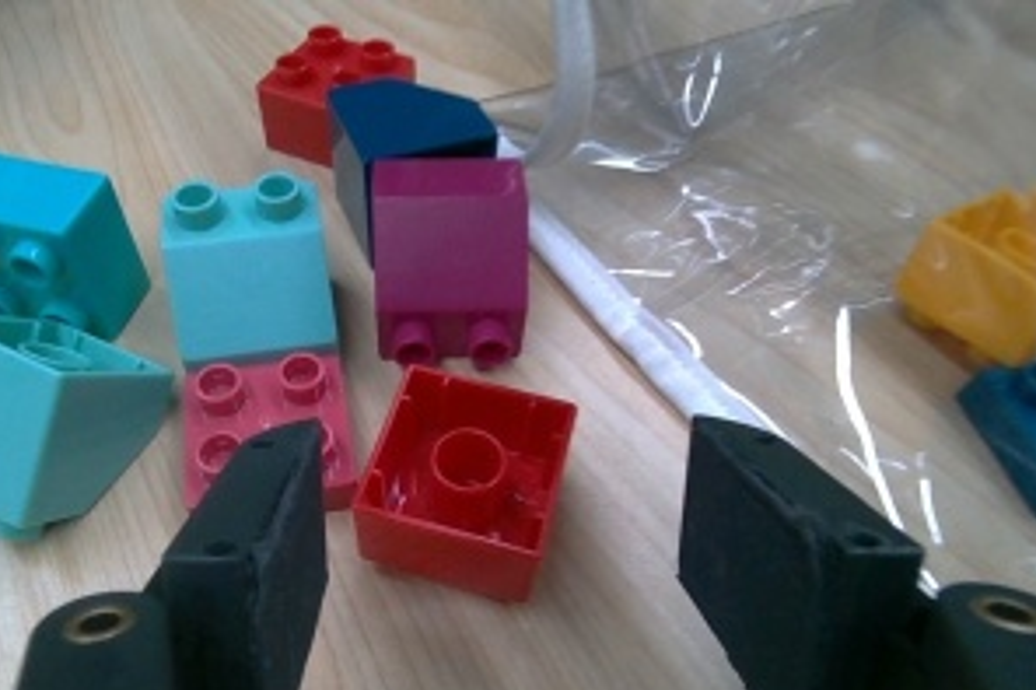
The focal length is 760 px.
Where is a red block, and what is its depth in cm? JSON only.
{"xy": [463, 478], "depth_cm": 14.1}
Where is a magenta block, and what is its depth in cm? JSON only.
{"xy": [446, 201], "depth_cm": 15.2}
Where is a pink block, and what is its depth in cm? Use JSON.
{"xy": [239, 397], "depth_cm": 14.7}
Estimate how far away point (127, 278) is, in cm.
17.1
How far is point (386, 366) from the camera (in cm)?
16.8
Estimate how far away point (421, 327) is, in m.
0.159
